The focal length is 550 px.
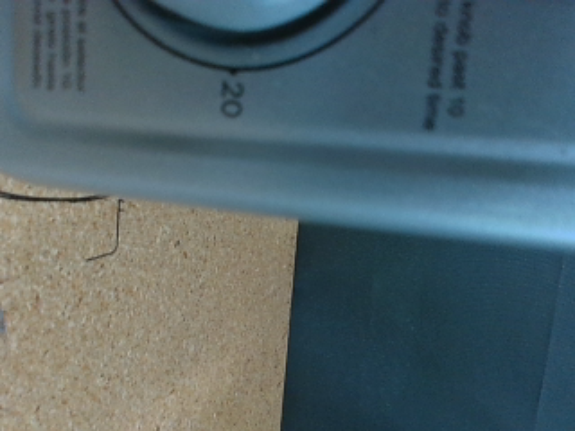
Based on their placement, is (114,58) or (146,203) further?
(146,203)

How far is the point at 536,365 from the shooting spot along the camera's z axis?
38.8cm

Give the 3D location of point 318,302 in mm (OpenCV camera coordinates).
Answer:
(19, 72, 444)

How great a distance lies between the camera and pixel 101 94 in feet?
0.232

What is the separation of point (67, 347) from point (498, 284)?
0.960 ft

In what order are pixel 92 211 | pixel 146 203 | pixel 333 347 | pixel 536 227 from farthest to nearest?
pixel 333 347 → pixel 146 203 → pixel 92 211 → pixel 536 227

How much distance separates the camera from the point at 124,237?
23.5 centimetres

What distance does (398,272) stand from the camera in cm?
41.7

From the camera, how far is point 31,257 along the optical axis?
0.189 m

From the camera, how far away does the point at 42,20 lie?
0.072 meters

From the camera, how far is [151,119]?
0.227 ft

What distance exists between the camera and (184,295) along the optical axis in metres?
0.289

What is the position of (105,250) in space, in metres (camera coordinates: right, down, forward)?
(-0.078, 0.015, 0.225)

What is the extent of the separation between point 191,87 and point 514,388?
0.394 meters

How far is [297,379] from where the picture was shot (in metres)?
0.457

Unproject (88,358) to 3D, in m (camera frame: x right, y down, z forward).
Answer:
(-0.084, 0.059, 0.224)

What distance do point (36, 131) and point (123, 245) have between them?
16.8 centimetres

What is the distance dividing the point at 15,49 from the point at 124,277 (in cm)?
17.7

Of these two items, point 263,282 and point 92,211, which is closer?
point 92,211

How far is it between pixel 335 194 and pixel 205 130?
0.018 metres

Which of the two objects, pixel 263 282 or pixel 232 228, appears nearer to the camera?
pixel 232 228

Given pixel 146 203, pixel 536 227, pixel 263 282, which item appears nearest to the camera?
pixel 536 227
